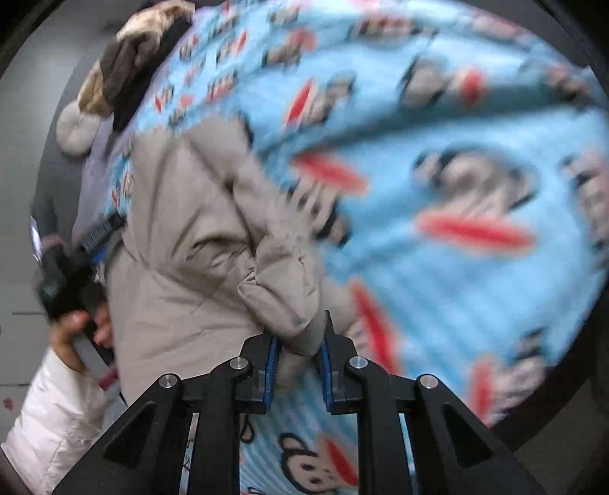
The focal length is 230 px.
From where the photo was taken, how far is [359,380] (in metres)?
0.066

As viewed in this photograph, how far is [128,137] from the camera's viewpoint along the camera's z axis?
419 millimetres

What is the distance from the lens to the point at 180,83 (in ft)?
1.023

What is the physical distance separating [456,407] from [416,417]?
13 mm

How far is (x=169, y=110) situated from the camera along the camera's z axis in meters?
0.318

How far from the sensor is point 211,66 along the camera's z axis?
10.41 inches

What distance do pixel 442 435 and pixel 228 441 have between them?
5.6 centimetres

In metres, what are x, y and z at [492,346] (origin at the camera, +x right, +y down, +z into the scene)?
(0.113, 0.052, 0.095)

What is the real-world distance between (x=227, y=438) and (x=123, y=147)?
2.234 feet

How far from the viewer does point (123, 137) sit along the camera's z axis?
44.4cm

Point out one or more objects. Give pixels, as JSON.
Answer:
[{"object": "white sleeve", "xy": [50, 411]}, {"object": "jacket", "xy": [182, 228]}]

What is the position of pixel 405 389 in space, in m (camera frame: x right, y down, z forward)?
(0.035, 0.043, 0.062)

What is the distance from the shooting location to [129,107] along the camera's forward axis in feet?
1.478

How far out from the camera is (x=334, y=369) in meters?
0.072
